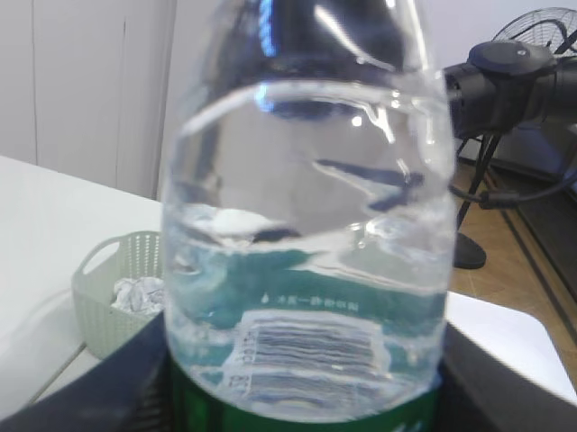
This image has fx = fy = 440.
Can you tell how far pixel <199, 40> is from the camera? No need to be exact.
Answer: 164 centimeters
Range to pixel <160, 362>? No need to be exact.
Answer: 8 centimeters
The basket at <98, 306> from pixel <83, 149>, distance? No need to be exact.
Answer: 106 centimeters
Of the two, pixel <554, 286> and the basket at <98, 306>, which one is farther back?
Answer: pixel <554, 286>
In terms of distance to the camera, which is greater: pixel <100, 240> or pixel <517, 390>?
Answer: pixel <100, 240>
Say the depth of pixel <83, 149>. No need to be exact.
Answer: 136 centimeters
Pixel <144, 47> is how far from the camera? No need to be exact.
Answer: 152 centimeters
